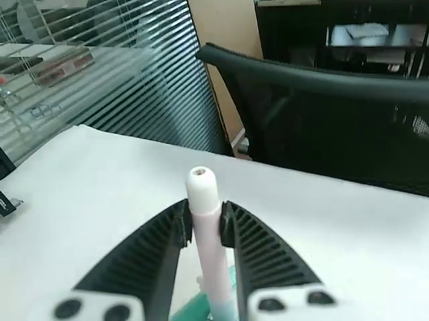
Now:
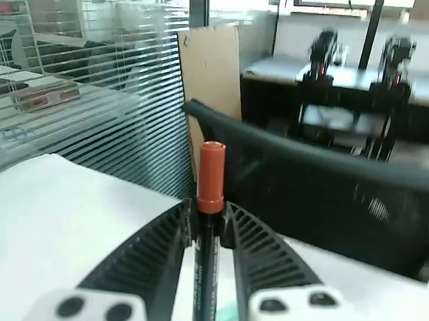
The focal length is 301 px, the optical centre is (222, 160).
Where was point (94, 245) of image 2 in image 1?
[136, 206]
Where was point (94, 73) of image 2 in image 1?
[103, 33]
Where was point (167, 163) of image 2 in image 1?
[193, 114]
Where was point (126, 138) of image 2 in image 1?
[148, 96]
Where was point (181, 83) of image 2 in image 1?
[193, 26]
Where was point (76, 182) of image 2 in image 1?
[109, 149]
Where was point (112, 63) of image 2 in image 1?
[118, 19]
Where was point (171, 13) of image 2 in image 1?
out of view
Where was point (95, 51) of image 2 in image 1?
[98, 8]
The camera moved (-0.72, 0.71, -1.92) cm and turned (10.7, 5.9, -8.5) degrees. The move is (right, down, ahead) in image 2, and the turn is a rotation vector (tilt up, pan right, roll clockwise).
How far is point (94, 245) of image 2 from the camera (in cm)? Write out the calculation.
In image 1: (136, 206)
Lens distortion: small
Corrected for the turn = (136, 206) rotated by (-10.7, -5.9, 8.5) degrees = (86, 252)
Shift in x = 86 − 94 = -8 px, too small to triangulate
Estimated depth ≈ 53.0 cm
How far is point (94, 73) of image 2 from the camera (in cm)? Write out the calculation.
In image 1: (103, 33)
Lens distortion: small
Corrected for the turn = (103, 33) rotated by (-10.7, -5.9, 8.5) degrees = (91, 73)
Shift in x = 91 − 94 = -3 px, too small to triangulate
Estimated depth ≈ 98.1 cm
